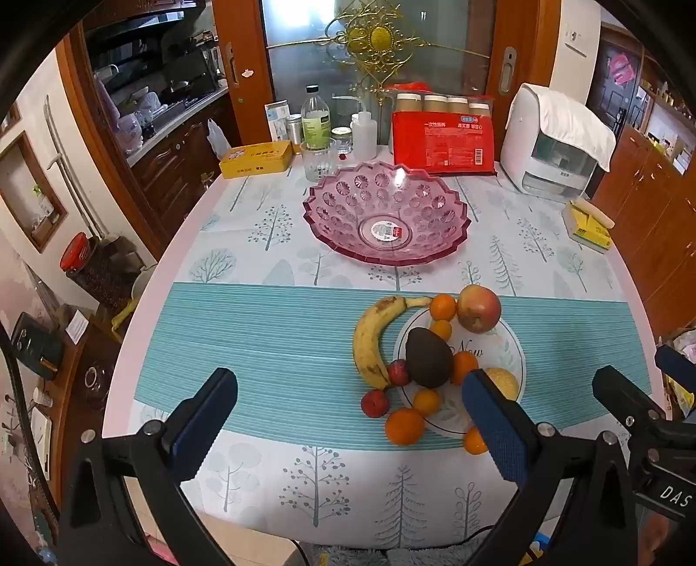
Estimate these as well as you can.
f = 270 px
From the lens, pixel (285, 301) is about 40.0 cm away.
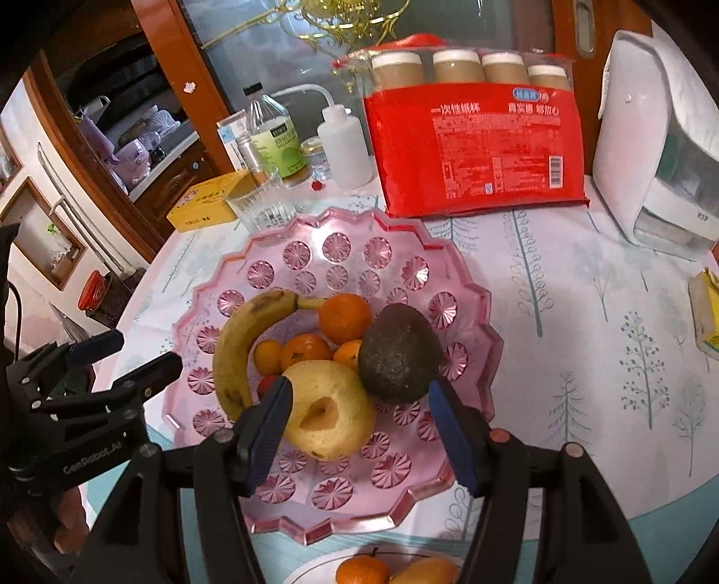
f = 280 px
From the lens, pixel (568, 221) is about 27.3 cm away.
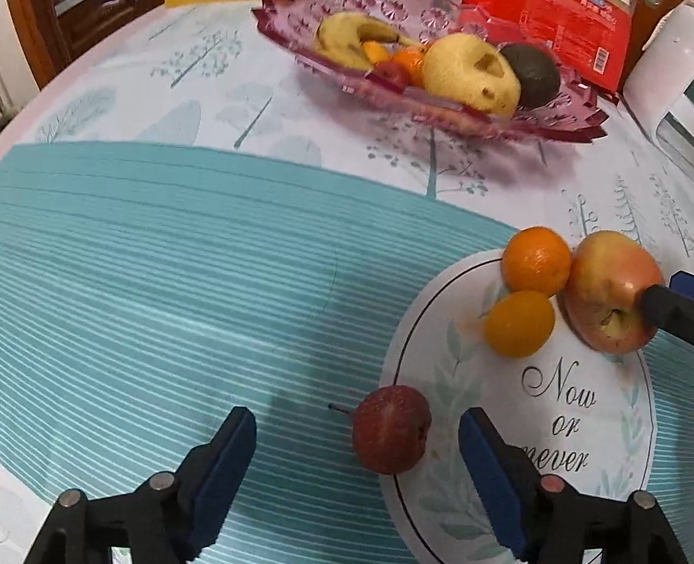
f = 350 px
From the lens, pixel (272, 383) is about 14.3 cm away.
